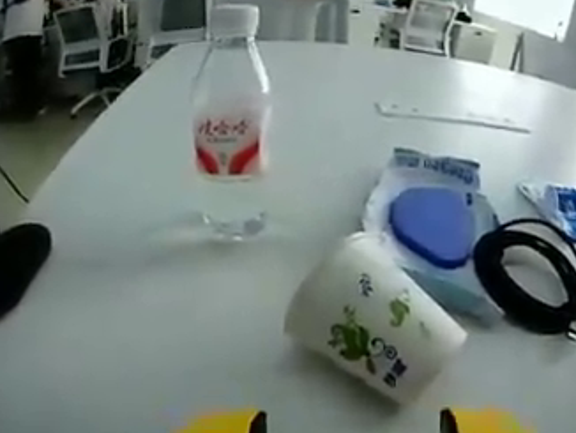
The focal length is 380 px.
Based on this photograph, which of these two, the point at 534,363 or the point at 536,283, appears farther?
the point at 536,283

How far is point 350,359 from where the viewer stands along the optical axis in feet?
0.576

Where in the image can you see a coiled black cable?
(538, 276)

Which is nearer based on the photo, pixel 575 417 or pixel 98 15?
pixel 575 417

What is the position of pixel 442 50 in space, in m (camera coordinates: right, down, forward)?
(1.339, -1.559, 2.973)

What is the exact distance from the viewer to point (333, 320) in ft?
0.585

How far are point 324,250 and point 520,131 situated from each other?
490mm

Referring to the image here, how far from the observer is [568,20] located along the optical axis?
224.5 centimetres

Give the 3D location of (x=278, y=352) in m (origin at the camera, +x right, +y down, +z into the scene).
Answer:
(-0.008, 0.081, 0.214)

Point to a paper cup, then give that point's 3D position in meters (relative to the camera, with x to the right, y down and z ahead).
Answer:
(373, 319), at (0.040, 0.049, 0.169)

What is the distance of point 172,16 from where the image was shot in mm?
2253

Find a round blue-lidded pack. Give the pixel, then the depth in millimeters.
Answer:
(435,228), 290 millimeters

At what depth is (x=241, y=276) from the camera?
0.868 ft

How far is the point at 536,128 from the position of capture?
58.2 cm

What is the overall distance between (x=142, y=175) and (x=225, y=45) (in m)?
0.207

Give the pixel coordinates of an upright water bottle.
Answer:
(232, 121)

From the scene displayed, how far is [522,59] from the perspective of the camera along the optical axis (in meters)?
1.290

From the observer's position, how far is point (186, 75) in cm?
69.2

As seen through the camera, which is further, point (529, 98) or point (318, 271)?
point (529, 98)

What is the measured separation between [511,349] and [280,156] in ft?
0.991

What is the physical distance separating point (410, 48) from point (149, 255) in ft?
10.951
